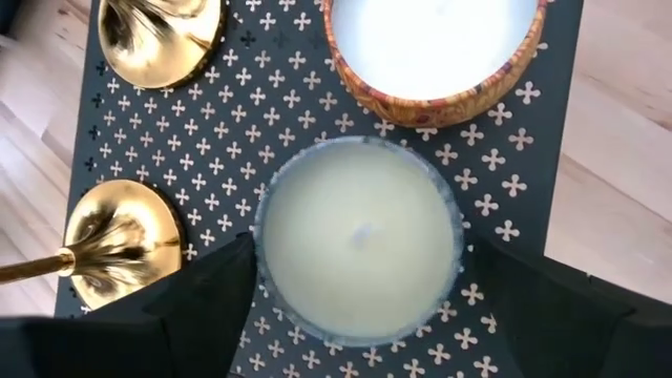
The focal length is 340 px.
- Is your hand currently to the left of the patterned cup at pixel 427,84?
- Yes.
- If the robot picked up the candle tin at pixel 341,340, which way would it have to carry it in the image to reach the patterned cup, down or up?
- Up.
